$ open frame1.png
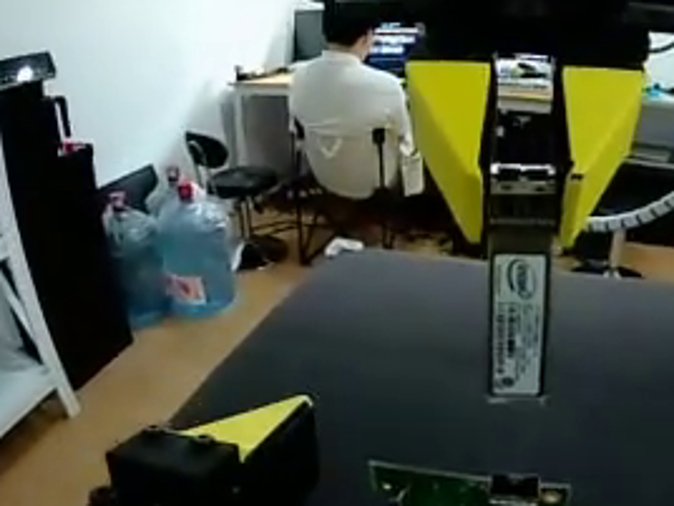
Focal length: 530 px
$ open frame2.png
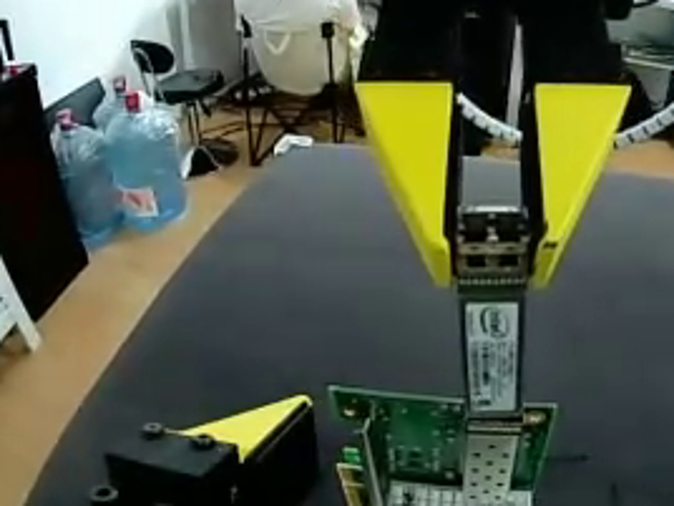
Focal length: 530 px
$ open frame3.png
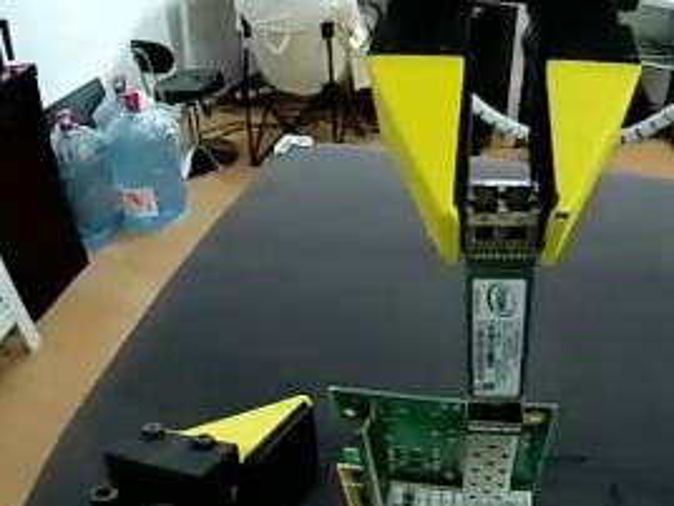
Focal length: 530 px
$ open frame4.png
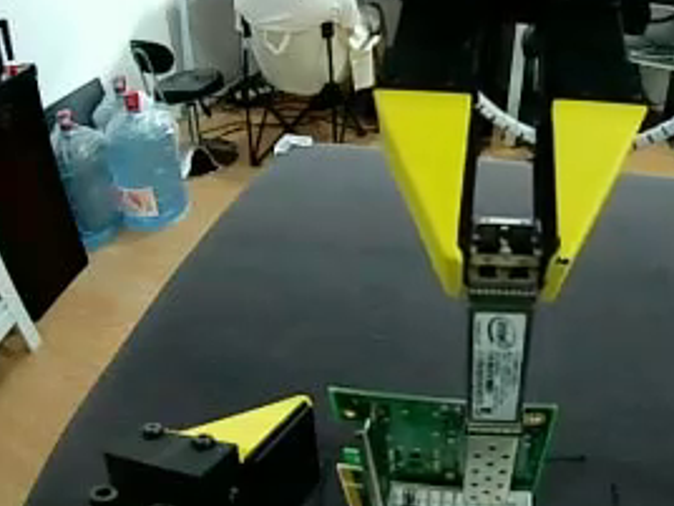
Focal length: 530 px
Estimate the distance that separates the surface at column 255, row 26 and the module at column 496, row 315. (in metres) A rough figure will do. 2.0 metres
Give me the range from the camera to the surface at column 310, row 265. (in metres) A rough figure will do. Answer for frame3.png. 0.4 metres
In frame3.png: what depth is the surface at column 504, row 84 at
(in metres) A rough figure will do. 2.1 metres
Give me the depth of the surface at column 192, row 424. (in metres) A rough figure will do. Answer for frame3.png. 0.3 metres
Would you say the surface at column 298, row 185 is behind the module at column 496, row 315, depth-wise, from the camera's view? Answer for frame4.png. Yes
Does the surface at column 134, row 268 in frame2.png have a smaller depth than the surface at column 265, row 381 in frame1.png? No
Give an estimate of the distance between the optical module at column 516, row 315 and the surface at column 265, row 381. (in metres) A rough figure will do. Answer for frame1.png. 0.4 metres
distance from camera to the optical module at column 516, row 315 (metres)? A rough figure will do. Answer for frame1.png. 0.1 metres
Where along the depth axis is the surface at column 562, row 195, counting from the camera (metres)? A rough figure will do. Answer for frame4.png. 0.1 metres
